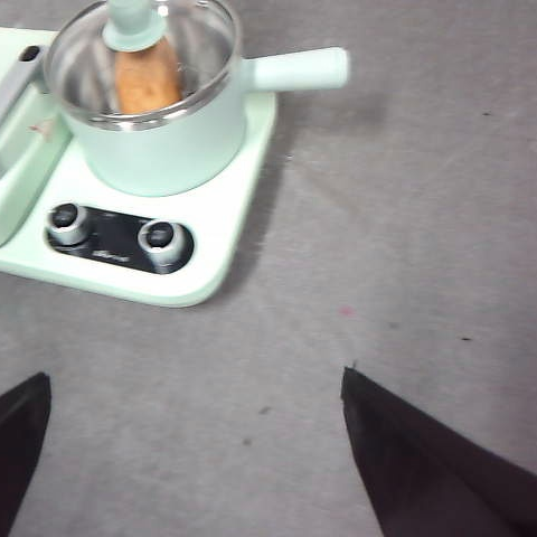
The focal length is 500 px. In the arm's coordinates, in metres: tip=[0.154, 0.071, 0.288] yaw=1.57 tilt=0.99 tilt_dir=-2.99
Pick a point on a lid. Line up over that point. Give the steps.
Lid: at (122, 45)
Spot straight below the gripper: (281, 532)
Offset right in the picture ≈ -0.075 m
Offset up in the picture ≈ 0.303 m
Picture right, in the arm's axes = (cos(yaw), sin(yaw)) = (cos(1.57), sin(1.57)) = (0.001, 1.000)
Picture up, in the arm's axes = (-sin(yaw), cos(yaw)) = (-1.000, 0.001)
Move = offset right × picture right + offset up × picture up = -0.075 × (0.001, 1.000) + 0.303 × (-1.000, 0.001) = (-0.303, -0.075) m
Goal = tip + move = (0.154, 0.071) + (-0.303, -0.075) = (-0.149, -0.004) m
Distance to move = √((-0.303)² + (-0.075)²) = 0.312 m
Already lined up (within 0.02 m)? 0.312 ≥ 0.02, so no
